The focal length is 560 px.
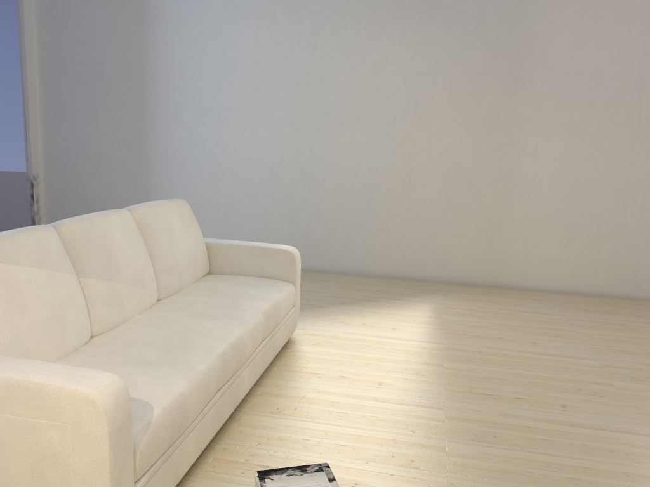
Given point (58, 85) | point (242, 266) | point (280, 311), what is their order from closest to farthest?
point (280, 311)
point (242, 266)
point (58, 85)

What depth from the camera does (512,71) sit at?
4.69 metres

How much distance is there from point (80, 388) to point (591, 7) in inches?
184

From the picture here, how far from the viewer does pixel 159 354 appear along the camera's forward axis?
7.25 ft

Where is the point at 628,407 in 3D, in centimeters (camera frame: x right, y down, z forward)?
(149, 81, 277)

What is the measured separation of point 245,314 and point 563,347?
208 cm

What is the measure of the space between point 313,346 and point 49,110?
156 inches

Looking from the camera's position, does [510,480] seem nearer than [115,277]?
Yes

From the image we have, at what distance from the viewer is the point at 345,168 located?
5103 mm

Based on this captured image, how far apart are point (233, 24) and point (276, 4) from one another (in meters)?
0.43

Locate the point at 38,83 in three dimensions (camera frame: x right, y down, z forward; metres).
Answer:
(-2.83, -1.58, 5.56)

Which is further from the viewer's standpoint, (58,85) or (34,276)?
(58,85)

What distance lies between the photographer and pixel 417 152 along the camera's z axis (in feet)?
16.3

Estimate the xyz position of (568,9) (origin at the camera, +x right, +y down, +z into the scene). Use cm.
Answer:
(196, -189, 453)

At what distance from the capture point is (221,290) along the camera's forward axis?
3.13 meters

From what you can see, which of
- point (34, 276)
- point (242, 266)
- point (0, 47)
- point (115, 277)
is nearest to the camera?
point (34, 276)

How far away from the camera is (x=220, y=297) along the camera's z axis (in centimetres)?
300

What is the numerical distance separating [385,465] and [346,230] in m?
3.17

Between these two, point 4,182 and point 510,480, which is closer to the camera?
point 510,480

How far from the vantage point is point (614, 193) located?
4.69 m

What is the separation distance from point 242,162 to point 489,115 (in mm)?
2252

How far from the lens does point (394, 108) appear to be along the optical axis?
493 centimetres

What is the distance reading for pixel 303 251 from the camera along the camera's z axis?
5.32m
